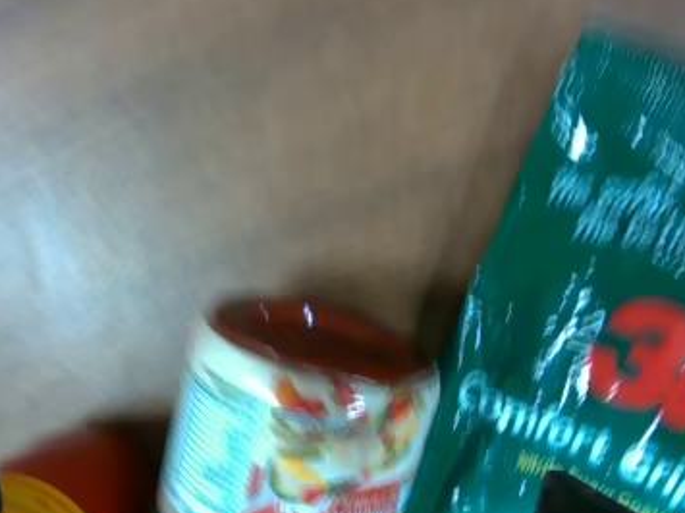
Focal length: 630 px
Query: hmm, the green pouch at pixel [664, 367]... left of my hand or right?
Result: Going by the photo, right.
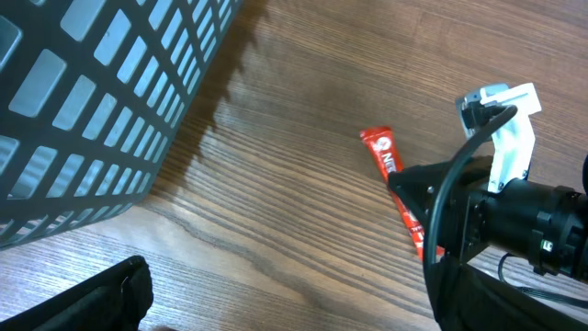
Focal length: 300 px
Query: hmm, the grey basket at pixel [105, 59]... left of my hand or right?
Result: Going by the photo, left.
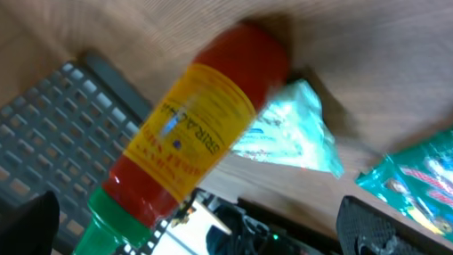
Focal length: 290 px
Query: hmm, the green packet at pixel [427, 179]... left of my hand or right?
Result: Going by the photo, right.
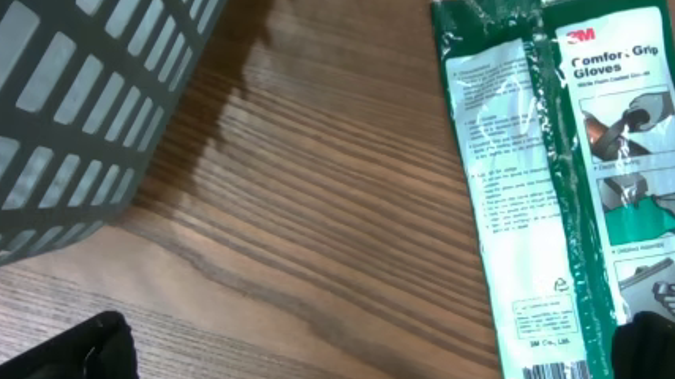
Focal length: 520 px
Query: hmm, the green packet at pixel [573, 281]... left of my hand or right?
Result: Going by the photo, right.
